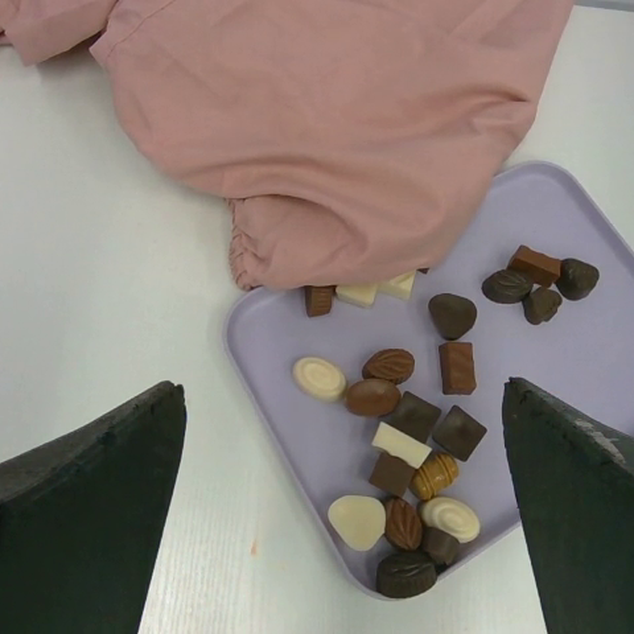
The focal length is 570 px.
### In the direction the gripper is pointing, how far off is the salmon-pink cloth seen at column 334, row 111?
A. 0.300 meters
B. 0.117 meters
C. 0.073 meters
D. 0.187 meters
A

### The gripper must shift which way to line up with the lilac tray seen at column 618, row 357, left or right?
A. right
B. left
A

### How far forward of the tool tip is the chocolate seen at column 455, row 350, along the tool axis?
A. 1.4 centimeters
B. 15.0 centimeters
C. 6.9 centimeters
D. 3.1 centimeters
B

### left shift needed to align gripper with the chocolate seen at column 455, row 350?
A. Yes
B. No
B

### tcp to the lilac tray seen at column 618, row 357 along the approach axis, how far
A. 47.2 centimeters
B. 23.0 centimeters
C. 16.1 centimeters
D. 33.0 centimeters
C

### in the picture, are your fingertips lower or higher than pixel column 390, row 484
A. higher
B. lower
A

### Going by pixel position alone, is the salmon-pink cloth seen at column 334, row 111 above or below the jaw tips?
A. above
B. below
A

